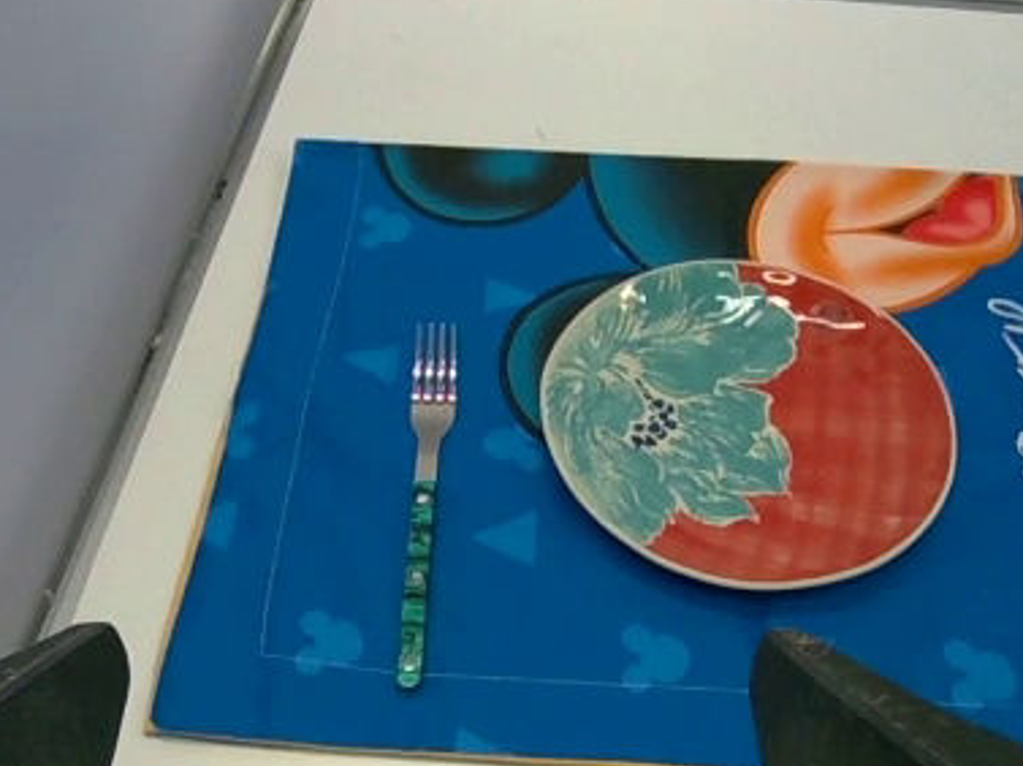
In the camera's frame, what displacement brings the plate at (744, 419) to where the fork at (438, 340) is? Give left/right, up/down and forward/back. (in metres) Roughly is fine. Count right and up and forward as positive.
Answer:
-0.17, 0.05, 0.04
Is the 0.1 metres finger gap too small to fit the plate at (744, 419)?
Answer:
yes
